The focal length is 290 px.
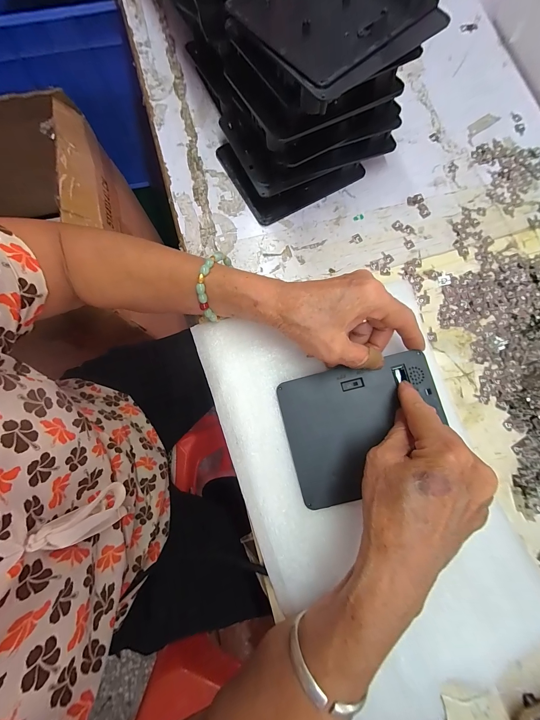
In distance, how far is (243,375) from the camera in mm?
269

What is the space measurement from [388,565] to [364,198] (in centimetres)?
33.5

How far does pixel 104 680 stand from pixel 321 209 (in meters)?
1.402

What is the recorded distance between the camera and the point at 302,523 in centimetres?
24.0

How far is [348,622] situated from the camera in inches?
6.61

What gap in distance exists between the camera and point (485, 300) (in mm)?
293

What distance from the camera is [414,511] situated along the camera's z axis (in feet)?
0.547

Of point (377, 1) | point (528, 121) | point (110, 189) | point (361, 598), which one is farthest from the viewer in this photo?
point (110, 189)

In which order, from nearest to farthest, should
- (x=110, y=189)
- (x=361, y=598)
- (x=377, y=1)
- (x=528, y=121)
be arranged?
(x=361, y=598) → (x=377, y=1) → (x=528, y=121) → (x=110, y=189)

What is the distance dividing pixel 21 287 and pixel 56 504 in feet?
0.571

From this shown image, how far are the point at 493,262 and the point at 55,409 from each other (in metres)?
0.435

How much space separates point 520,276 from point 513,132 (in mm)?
182

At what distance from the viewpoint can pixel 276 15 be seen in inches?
9.08

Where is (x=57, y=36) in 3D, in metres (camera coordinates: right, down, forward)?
(-0.356, -0.537, 0.499)

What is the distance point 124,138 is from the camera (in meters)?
0.680

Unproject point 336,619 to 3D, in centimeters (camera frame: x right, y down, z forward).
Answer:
(4.1, 16.2, 17.6)

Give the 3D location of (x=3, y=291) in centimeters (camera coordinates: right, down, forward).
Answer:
(-19.7, -5.0, 21.5)

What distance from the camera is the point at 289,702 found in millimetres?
177

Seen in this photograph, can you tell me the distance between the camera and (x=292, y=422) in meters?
0.261

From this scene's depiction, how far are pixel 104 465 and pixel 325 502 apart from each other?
216 mm

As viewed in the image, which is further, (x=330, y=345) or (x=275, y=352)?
(x=275, y=352)

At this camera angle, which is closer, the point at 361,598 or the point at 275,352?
the point at 361,598

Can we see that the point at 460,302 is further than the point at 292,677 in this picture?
Yes
